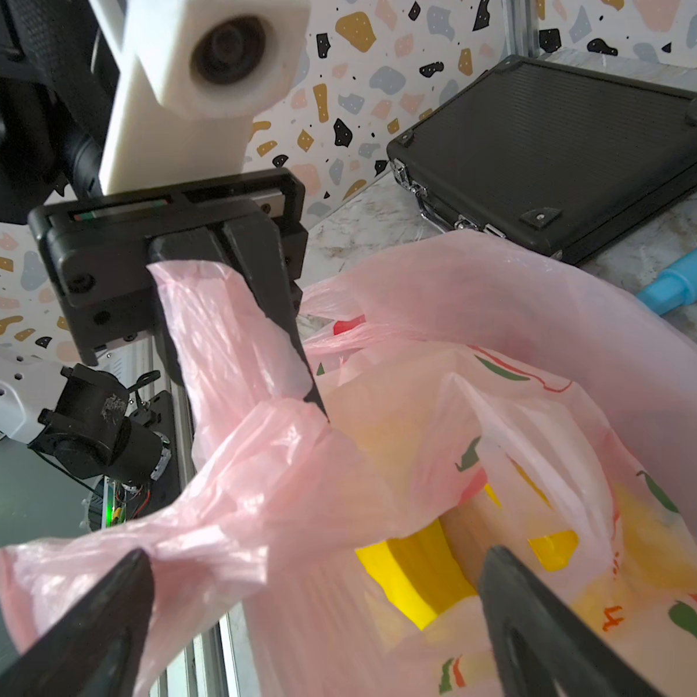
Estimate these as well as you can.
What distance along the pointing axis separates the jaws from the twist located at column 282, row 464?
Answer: 8 mm
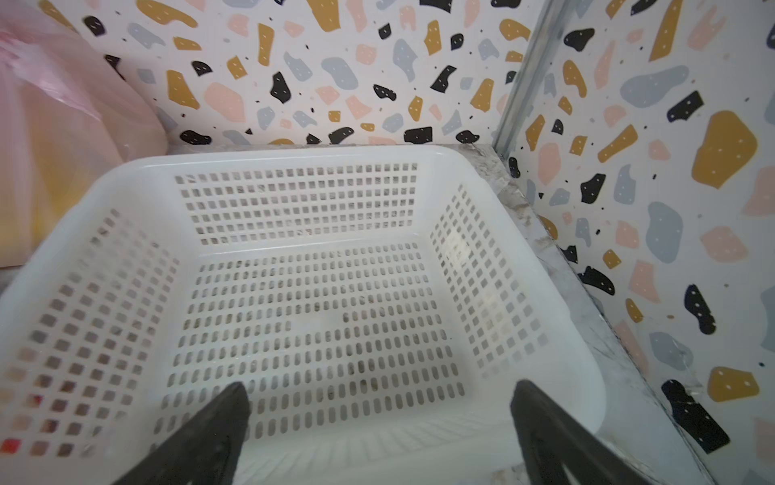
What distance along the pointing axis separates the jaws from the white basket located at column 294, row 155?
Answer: 219 mm
